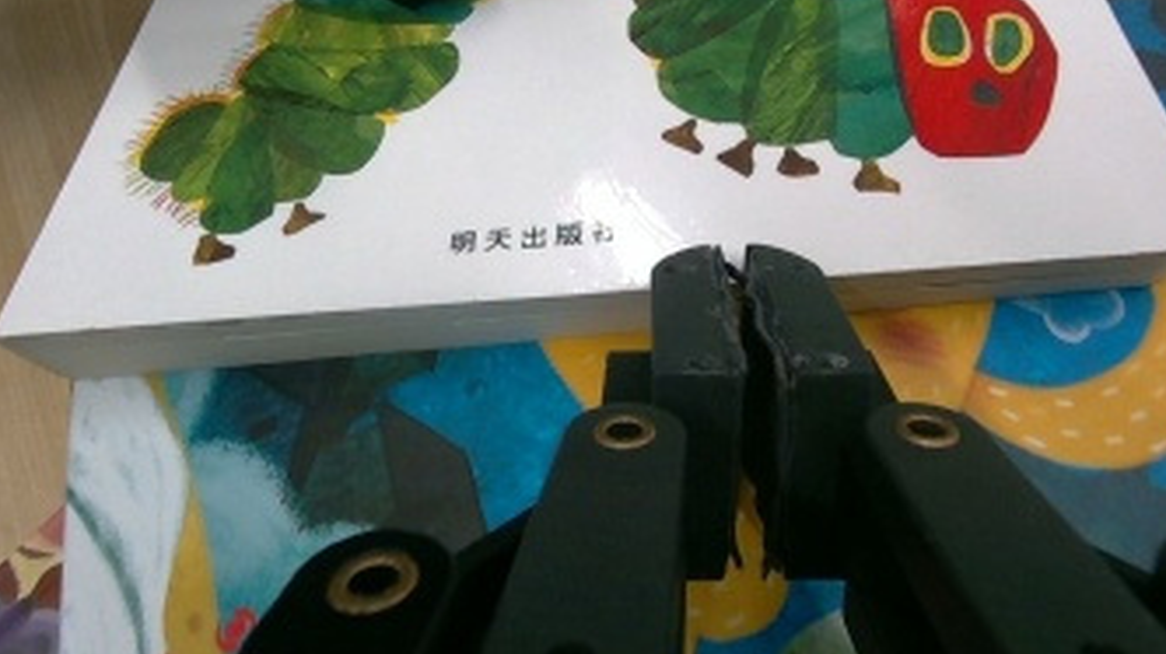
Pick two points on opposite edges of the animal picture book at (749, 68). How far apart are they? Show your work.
Physical size ~ 16.1 cm
Opposite edges: (95, 125), (1121, 36)
Size in pixels = sqrt((1121 - 95)**2 + (125 - 36)**2) = 1030 px
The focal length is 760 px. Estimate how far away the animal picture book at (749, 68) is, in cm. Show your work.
Distance = focal length * physical size / size in pixels = 760 * 16.1 / 1030 = 11.9 cm
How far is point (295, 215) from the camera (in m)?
0.10
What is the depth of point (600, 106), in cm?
11.6
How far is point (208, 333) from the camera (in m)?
0.10
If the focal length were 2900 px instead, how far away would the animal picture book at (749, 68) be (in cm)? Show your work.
Distance = focal length * physical size / size in pixels = 2900 * 16.1 / 1030 = 45.3 cm
